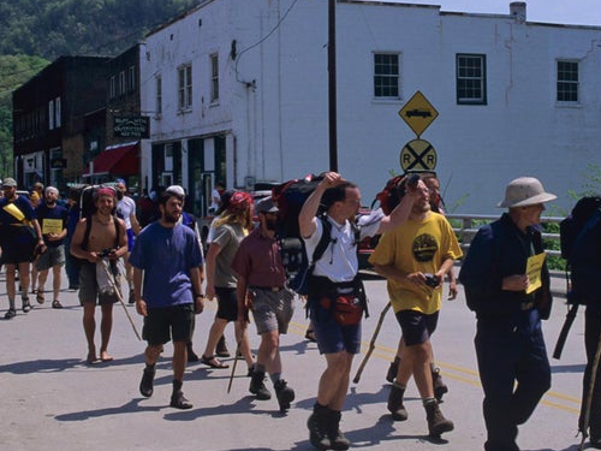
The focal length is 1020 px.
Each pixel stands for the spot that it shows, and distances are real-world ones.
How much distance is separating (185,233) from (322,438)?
101 inches

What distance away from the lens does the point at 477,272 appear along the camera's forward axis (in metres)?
6.20

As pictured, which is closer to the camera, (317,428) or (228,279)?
(317,428)

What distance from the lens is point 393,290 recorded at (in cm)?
735

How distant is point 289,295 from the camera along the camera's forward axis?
867cm

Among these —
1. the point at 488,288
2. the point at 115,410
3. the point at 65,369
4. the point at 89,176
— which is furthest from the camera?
the point at 89,176

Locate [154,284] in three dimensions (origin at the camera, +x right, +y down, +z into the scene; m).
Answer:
(-1.22, 0.49, 8.53)

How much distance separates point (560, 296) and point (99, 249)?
29.1 ft

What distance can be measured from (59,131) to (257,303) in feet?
187

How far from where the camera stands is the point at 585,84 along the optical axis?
38.1 metres

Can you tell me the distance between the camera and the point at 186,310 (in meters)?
8.54

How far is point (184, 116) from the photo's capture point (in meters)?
38.8

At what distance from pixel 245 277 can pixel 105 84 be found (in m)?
54.8

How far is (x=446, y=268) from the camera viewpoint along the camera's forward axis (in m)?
7.28

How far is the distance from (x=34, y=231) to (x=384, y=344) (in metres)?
5.87

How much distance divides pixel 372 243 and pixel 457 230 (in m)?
3.97

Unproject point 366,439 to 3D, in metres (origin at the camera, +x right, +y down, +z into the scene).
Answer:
(0.46, 1.51, 7.23)

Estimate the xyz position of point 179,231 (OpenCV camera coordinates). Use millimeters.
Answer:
(-1024, 51, 8679)

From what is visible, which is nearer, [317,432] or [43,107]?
[317,432]

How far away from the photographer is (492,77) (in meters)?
36.5

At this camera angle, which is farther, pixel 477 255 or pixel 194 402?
pixel 194 402

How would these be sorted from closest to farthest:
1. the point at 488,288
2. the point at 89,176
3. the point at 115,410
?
1. the point at 488,288
2. the point at 115,410
3. the point at 89,176

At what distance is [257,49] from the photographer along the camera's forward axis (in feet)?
111
